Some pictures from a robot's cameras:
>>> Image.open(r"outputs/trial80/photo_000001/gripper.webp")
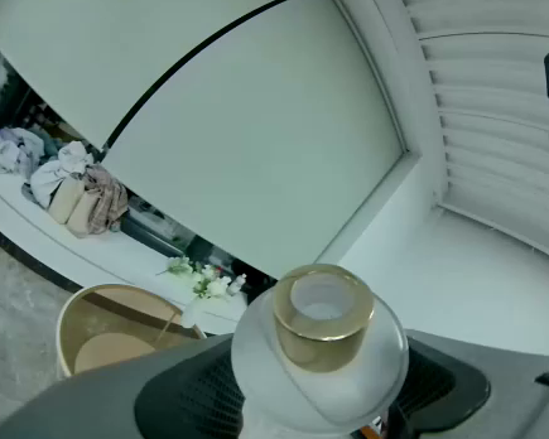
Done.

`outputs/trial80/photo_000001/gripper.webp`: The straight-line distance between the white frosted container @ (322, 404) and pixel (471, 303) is 255.7 centimeters.
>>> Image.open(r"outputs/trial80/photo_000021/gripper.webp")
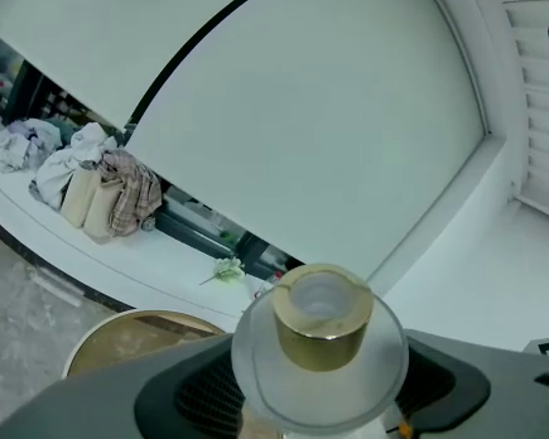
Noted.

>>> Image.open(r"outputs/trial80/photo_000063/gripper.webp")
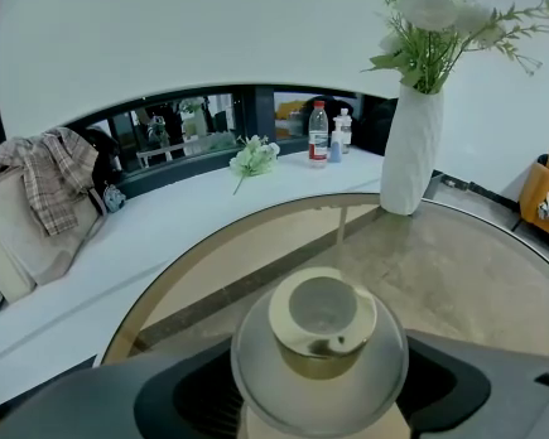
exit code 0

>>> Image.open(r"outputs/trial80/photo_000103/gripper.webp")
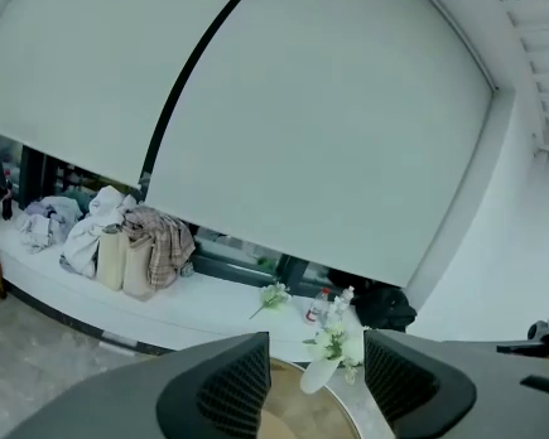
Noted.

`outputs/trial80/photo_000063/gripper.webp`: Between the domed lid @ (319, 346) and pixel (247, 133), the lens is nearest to the domed lid @ (319, 346).
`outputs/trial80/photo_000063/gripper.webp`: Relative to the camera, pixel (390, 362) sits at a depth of 6.7 centimeters.
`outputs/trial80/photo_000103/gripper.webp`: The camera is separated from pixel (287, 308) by 101.4 centimeters.
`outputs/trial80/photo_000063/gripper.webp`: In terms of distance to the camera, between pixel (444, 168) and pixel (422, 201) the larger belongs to pixel (444, 168).
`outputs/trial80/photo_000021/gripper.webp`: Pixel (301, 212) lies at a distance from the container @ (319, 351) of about 98.7 centimeters.
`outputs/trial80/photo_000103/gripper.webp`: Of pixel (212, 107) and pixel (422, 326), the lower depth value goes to pixel (212, 107).
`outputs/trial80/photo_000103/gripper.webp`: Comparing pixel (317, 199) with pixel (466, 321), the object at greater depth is pixel (466, 321).
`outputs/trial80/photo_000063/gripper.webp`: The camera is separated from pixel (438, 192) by 138.4 centimeters.
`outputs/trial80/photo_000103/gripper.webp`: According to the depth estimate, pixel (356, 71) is 75.4 centimeters from the camera.
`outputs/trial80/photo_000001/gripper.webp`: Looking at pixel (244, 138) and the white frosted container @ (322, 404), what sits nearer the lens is the white frosted container @ (322, 404).
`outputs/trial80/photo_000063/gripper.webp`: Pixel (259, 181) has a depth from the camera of 62.2 centimeters.
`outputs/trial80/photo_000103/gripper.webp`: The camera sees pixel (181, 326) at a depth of 76.2 centimeters.
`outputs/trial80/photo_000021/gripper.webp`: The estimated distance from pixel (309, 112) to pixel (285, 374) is 97.5 centimeters.
